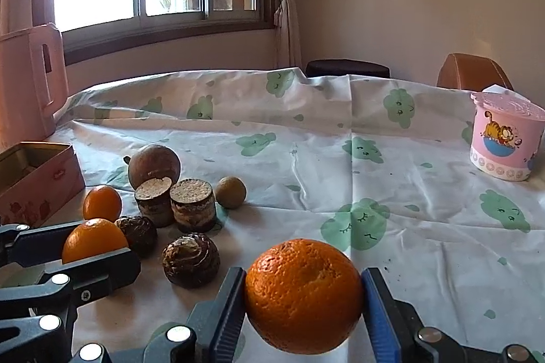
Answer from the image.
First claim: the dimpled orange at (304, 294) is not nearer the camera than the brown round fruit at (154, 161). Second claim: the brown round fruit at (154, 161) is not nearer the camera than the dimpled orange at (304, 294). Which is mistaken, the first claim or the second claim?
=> the first claim
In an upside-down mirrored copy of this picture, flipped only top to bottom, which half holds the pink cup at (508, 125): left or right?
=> right
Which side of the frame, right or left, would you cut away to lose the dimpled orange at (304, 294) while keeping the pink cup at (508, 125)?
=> left
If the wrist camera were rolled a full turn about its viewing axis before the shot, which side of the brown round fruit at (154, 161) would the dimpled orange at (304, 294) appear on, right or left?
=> right
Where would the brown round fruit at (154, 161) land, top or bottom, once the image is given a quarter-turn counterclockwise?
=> bottom
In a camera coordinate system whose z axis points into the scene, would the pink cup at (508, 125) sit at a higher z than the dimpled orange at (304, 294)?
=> yes
